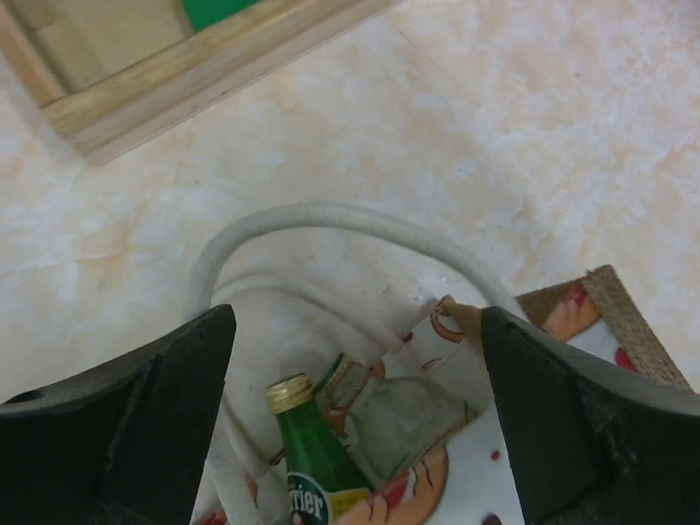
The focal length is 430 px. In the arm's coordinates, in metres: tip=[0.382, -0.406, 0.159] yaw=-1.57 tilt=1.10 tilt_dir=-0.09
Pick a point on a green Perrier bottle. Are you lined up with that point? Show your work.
Green Perrier bottle: pixel (326, 483)
Going straight down, the gripper lands at: (325, 337)
Offset right in the image ≈ -0.003 m
Offset up in the image ≈ -0.075 m
Image right, in the arm's axes = (cos(yaw), sin(yaw)) = (cos(-1.57), sin(-1.57)) = (0.001, -1.000)
Image up, in the arm's axes = (-sin(yaw), cos(yaw)) = (1.000, 0.001)
Move = offset right * image right + offset up * image up = -0.003 * (0.001, -1.000) + (-0.075) * (1.000, 0.001) = (-0.075, 0.003) m
Goal = tip + move = (0.382, -0.406) + (-0.075, 0.003) = (0.307, -0.403) m
Distance to move = sqrt((-0.075)^2 + 0.003^2) = 0.075 m
Lined up (within 0.02 m)? 0.075 >= 0.02, so no
